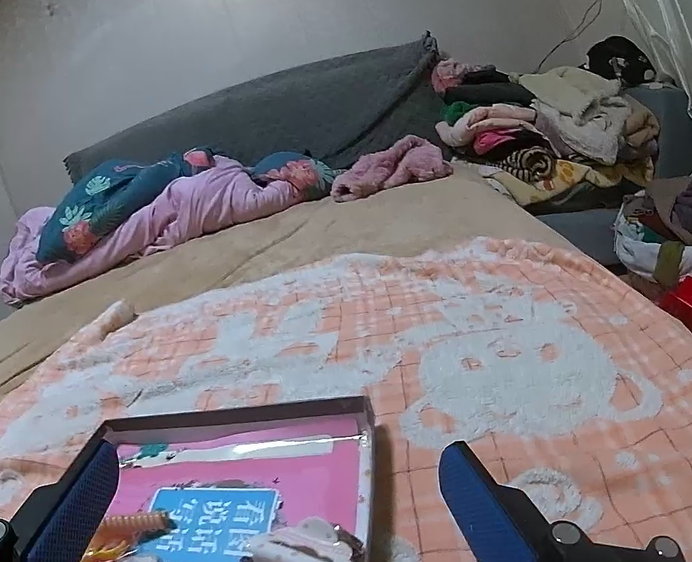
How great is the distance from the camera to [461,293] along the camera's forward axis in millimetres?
584

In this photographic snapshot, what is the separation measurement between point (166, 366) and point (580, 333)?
1.838 feet

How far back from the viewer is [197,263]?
1129mm

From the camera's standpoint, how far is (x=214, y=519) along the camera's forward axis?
283 millimetres

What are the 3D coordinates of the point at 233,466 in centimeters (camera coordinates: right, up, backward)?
(-10.3, -17.2, -34.7)

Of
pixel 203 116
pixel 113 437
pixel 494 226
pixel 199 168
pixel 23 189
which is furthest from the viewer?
pixel 23 189

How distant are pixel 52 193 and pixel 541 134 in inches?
111.21

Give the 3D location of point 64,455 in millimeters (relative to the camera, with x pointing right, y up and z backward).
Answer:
(-330, -202, -374)

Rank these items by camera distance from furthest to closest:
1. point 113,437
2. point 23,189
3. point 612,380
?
point 23,189
point 113,437
point 612,380

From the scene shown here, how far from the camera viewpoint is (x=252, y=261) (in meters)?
0.992

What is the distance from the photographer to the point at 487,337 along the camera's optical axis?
1.528ft

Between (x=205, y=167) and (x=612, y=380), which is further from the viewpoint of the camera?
(x=205, y=167)

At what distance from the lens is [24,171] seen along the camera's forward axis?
2.168 metres

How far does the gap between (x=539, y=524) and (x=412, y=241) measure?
80.2 centimetres

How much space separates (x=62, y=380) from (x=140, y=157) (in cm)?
177.7

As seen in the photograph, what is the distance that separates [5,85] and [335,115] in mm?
2356

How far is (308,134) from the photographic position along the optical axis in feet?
6.391

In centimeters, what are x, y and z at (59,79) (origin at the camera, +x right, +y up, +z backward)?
(-174.8, 139.4, -196.1)

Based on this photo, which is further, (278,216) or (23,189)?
(23,189)

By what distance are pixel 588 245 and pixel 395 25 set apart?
4.725 ft

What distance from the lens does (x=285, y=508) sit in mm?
291

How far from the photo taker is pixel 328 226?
1135 millimetres

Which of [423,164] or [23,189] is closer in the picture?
[423,164]
